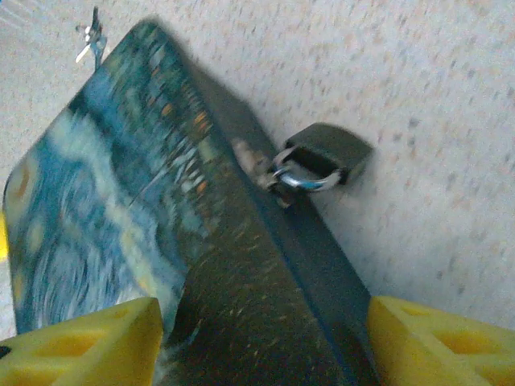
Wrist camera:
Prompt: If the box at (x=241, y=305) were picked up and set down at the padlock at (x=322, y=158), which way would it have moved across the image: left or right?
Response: Right.

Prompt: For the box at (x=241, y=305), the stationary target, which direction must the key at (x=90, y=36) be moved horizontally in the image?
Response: Right.

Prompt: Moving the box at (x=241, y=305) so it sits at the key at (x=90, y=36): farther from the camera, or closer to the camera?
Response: Farther.

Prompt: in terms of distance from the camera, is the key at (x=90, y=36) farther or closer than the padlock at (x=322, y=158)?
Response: Farther.

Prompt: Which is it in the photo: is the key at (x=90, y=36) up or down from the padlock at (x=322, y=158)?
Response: Up.

